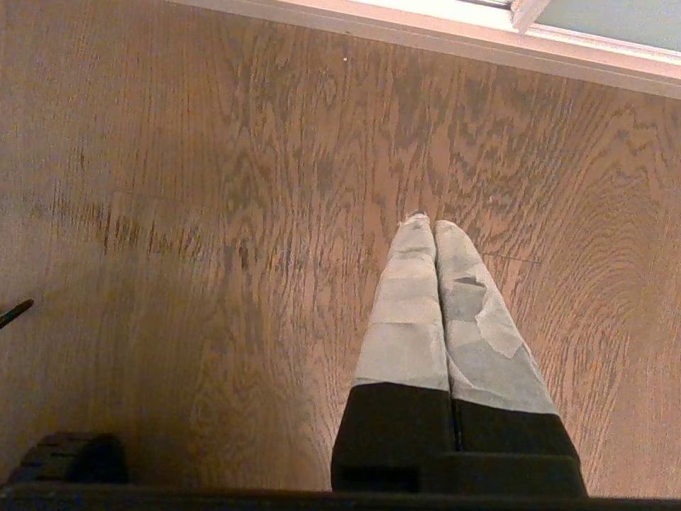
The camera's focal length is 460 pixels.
Input: Can you tell how far the spot at pixel 325,413 is from the camera?
Output: 0.597 m
Input: How far does the camera sit from the spot at pixel 159,367?
Output: 0.606 m
Input: Depth reading at the spot at pixel 232,287?
Output: 0.589 m
Input: Let me know whether the spot at pixel 617,124 is farther from the camera than 0.3 m.
Output: Yes
Input: How far is the spot at pixel 57,426 from where the picture was taken?
Output: 0.625 m
Input: Let me know the depth of the spot at pixel 251,349.
Output: 0.595 m
